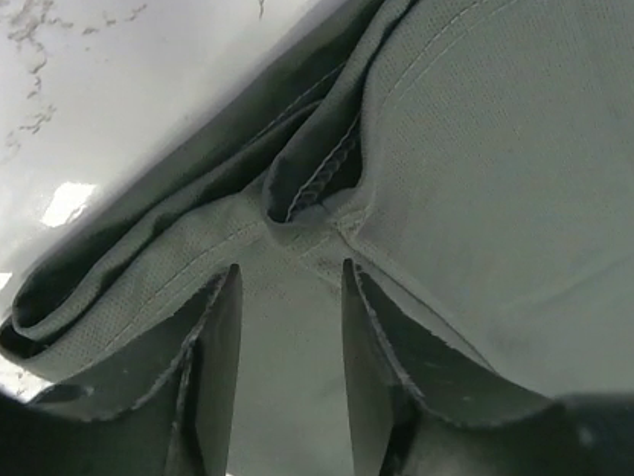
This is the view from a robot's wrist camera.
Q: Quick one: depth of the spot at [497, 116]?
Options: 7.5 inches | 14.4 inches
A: 7.5 inches
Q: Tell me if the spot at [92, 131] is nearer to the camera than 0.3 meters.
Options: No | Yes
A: Yes
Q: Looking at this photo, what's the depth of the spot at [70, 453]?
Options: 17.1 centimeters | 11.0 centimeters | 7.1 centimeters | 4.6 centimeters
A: 4.6 centimeters
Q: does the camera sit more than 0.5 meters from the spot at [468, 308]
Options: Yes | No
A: No
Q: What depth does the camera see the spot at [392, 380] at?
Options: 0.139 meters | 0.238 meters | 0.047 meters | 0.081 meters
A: 0.081 meters
